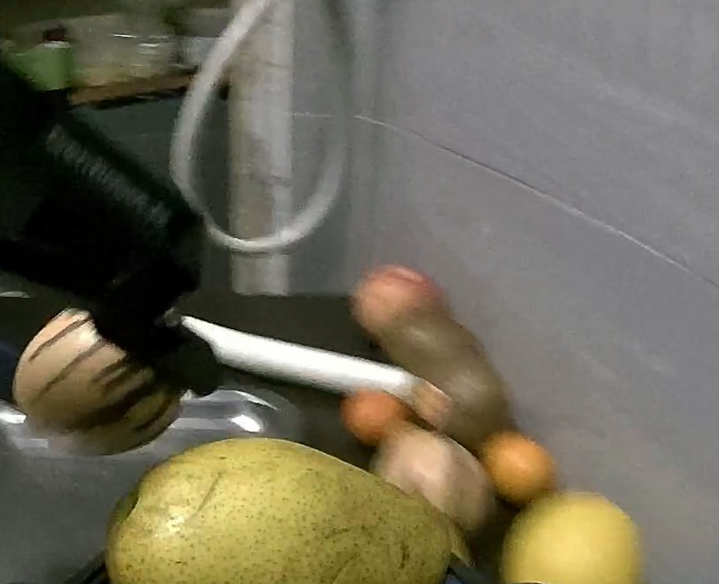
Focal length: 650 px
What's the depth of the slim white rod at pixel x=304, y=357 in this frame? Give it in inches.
15.6 inches.
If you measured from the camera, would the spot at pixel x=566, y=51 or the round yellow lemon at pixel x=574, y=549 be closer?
Pretty sure it's the round yellow lemon at pixel x=574, y=549.
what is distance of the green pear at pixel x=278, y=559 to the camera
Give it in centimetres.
9.4 centimetres.
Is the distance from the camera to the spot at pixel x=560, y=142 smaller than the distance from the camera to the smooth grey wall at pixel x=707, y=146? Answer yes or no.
No.
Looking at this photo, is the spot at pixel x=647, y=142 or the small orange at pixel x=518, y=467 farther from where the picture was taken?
The small orange at pixel x=518, y=467 is further.
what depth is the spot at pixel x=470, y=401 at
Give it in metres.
That's 0.312 metres.
